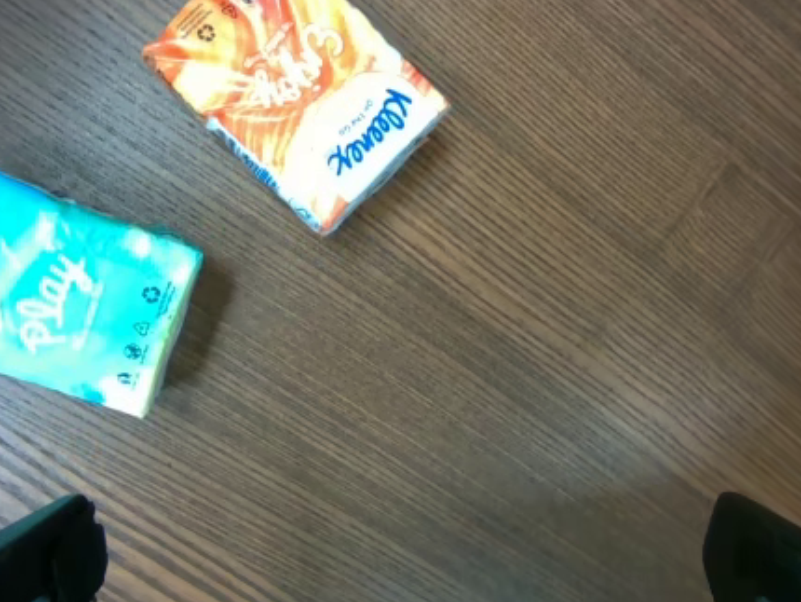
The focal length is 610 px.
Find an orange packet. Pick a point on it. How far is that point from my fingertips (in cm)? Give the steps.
Where the fingertips would meet: pixel (398, 528), depth ~ 9.5 cm
Orange packet: pixel (274, 58), depth ~ 16.6 cm
Ahead = object depth - fingertip depth = 16.6 - 9.5 = 7.1 cm
Right of the fingertips ~ -3.5 cm
Down from the fingertips ~ -10.4 cm
Straight-line distance = sqrt(ahead**2 + right**2 + down**2) = sqrt(7.1**2 + (-3.5)**2 + (-10.4)**2) = 13.1 cm
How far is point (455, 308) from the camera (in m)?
0.209
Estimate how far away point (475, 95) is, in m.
0.202
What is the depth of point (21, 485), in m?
0.195
